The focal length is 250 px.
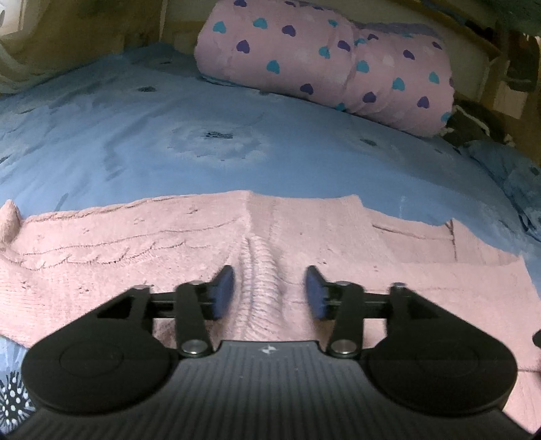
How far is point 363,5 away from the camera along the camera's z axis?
844 millimetres

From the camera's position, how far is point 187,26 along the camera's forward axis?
3.439ft

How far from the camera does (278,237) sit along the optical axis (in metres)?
0.207

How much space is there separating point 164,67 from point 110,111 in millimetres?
567

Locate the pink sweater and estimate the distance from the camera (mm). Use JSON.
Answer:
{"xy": [169, 257], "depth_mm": 171}

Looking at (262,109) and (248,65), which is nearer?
(262,109)

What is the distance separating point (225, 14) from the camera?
587 mm

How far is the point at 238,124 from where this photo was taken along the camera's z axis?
45.8 centimetres

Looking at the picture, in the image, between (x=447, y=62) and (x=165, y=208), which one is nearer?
(x=165, y=208)

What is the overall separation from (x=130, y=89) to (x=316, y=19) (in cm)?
58.8

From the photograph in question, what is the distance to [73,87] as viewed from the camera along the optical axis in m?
0.507

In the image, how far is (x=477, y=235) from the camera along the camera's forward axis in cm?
31.5

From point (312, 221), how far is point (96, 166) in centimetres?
28.1

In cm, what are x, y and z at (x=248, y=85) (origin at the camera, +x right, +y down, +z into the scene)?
(-6.9, -40.5, 72.7)

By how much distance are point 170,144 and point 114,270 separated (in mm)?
247

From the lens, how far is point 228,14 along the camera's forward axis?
0.586 metres

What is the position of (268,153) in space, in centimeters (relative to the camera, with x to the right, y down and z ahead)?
(-0.2, -9.2, 37.7)

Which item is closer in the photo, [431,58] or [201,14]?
[431,58]
